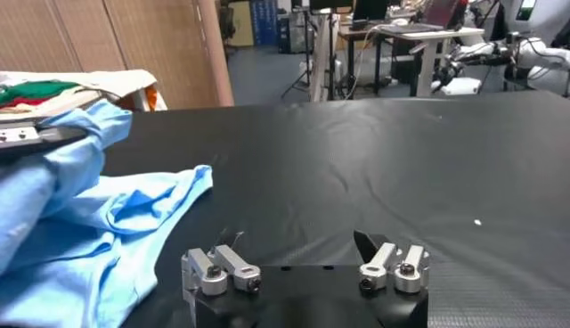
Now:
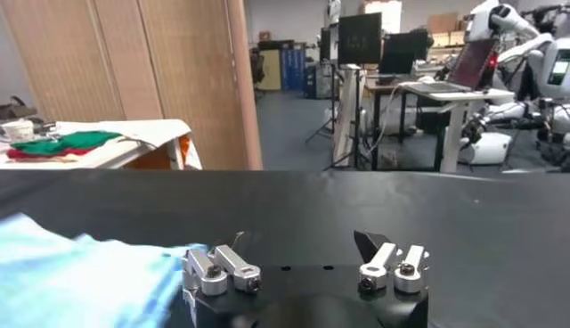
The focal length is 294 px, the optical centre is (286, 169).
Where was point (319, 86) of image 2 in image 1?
[293, 39]
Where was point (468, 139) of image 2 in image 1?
[439, 82]
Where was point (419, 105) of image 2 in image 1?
[394, 54]
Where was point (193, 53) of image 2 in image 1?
out of view
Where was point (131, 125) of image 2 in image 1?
[89, 75]
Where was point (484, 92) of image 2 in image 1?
[456, 29]
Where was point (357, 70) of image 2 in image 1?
[330, 15]
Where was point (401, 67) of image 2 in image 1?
[375, 12]
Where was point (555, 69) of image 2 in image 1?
[524, 4]
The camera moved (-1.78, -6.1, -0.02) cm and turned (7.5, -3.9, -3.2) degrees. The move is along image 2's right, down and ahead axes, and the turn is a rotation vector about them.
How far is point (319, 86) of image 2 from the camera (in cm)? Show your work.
In image 1: (293, 39)
Lens distortion: small
Corrected for the turn = (293, 39) rotated by (-7.5, 3.9, 3.2) degrees = (318, 83)
Disparity in y = 83 - 86 = -3 px, too small to triangulate
Depth ≈ 556.6 cm
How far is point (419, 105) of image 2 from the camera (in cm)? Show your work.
In image 1: (394, 54)
Lens distortion: small
Corrected for the turn = (394, 54) rotated by (-7.5, 3.9, 3.2) degrees = (418, 100)
Disparity in y = 100 - 105 = -5 px, too small to triangulate
Depth ≈ 358.8 cm
